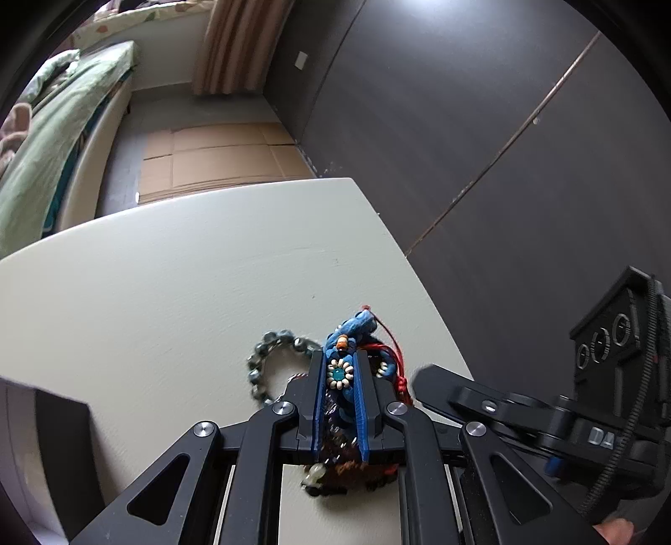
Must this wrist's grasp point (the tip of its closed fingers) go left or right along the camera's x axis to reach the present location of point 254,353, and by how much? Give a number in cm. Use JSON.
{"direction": "left", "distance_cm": 5.1}

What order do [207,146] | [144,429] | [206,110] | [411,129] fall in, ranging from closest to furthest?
[144,429] → [411,129] → [207,146] → [206,110]

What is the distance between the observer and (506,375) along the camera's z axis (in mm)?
494

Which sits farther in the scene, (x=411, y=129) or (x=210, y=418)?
(x=411, y=129)

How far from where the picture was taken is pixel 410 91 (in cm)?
50.7

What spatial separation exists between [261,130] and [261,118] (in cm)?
14.0

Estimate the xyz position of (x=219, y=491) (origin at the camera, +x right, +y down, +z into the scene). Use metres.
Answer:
(-0.035, 0.059, 0.053)

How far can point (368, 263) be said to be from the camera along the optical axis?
8.75 inches

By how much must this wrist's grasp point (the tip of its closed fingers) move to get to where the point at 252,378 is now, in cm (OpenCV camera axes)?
(-5.1, 1.7, 1.2)

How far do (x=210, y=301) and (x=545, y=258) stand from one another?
0.537 metres

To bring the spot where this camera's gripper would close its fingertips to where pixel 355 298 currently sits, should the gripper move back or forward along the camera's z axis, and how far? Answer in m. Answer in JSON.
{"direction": "forward", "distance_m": 0.071}

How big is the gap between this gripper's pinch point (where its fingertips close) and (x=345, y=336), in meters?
0.013

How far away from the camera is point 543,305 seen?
397 millimetres

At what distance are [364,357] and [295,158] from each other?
3.509ft

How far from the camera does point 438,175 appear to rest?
0.539m

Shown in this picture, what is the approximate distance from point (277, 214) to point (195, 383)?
0.495 feet

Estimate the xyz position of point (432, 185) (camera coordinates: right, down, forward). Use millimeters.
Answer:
(231, -258, 562)

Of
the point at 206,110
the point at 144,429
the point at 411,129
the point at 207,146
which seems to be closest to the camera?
the point at 144,429

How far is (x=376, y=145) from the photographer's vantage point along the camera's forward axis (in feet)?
2.194

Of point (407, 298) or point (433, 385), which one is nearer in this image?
point (433, 385)

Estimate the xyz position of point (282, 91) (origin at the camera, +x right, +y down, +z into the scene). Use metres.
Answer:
(-0.287, -1.042, 1.027)

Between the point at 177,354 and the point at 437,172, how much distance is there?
0.617 m

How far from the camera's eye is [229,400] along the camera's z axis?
0.136 meters

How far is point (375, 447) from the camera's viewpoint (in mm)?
67

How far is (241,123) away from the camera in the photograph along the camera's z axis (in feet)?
3.295

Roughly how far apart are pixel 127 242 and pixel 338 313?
17.7 centimetres
